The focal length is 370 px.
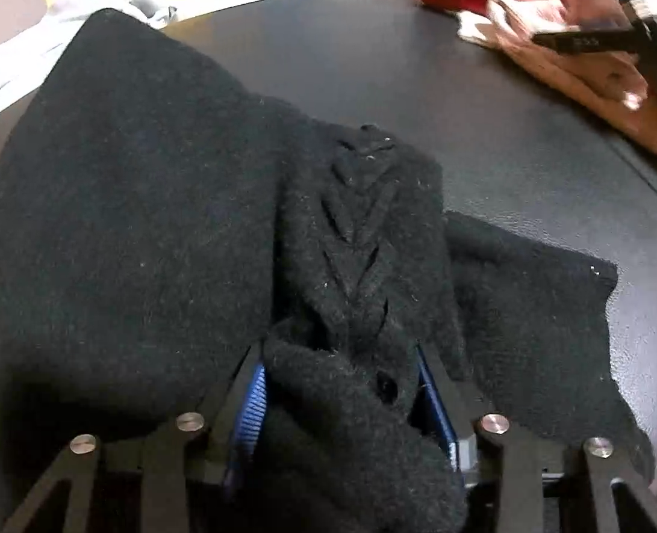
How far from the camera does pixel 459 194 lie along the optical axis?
179 millimetres

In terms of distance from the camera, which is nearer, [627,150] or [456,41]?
[627,150]

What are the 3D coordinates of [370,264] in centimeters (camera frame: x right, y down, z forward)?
(1.3, 0.0, 11.8)

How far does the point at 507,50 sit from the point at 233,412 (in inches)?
13.22

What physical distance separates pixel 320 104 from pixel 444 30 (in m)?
0.182

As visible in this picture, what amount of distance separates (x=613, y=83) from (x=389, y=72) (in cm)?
18.6

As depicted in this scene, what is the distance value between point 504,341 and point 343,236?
74 mm

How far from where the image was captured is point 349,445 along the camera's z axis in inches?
2.91

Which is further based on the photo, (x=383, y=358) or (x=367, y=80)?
(x=367, y=80)

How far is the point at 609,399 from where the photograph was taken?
0.380ft

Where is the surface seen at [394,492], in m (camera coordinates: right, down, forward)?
(0.013, 0.045, 0.062)

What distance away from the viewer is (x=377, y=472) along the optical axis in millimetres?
67

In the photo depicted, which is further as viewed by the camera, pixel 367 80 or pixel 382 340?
pixel 367 80

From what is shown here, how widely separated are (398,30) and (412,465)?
33.3cm

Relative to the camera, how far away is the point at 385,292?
113 millimetres

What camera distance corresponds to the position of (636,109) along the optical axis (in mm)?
196

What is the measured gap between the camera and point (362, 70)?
23.8 cm

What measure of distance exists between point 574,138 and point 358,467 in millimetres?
251

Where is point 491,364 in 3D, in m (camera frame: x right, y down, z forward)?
(0.060, 0.037, 0.125)

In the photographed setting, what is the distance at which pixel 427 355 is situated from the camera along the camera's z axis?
0.099 m

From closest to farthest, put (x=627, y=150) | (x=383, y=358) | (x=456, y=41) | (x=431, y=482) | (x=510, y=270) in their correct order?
(x=431, y=482) → (x=383, y=358) → (x=510, y=270) → (x=627, y=150) → (x=456, y=41)

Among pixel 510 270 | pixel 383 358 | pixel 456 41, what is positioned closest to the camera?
pixel 383 358

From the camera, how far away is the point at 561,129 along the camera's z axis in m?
0.211
